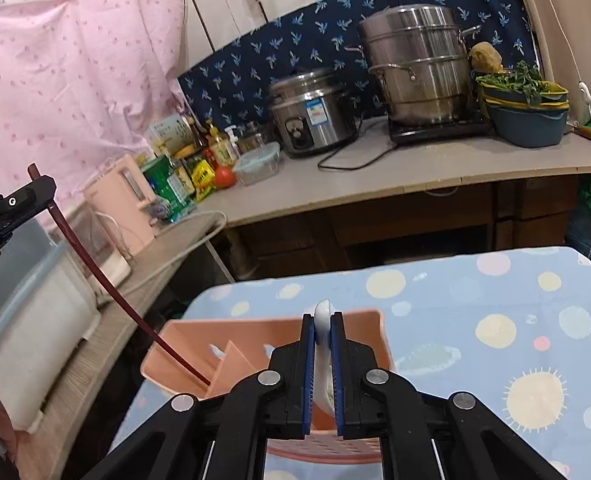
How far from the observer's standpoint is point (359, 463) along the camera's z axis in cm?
18.5

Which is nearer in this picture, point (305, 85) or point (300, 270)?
point (305, 85)

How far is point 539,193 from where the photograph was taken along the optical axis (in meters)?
0.495

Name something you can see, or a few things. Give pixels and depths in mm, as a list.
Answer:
- white ceramic spoon (323, 312): 113 mm

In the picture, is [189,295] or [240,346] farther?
[189,295]

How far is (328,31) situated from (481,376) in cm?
108.2

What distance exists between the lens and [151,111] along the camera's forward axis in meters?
0.984

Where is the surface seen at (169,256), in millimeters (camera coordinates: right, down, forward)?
(-277, 33, 572)

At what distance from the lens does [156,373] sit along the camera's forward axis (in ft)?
0.637

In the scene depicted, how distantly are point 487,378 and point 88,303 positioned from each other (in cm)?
64.5

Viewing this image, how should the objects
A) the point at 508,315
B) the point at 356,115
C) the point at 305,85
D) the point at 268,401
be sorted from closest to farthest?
the point at 268,401 → the point at 508,315 → the point at 305,85 → the point at 356,115

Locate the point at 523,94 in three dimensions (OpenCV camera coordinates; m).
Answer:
(0.454, -0.311, 0.370)

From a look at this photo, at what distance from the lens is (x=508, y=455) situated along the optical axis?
3.5cm

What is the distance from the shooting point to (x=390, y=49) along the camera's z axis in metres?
0.536

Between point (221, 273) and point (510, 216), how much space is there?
81.4 centimetres

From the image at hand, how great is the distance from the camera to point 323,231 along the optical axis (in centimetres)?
76.3

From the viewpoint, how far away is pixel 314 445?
0.549ft

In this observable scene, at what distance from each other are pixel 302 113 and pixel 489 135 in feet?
1.729
